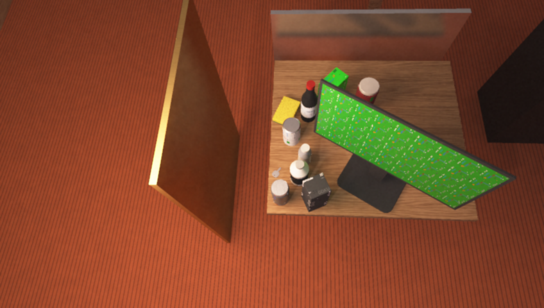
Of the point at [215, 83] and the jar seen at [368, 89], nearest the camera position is the jar seen at [368, 89].
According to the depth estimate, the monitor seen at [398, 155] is 1.00 metres from the camera.
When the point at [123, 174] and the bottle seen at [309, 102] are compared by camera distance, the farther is the point at [123, 174].
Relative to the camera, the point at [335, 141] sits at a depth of 1.17 metres.
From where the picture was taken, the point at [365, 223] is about 2.04 metres away.
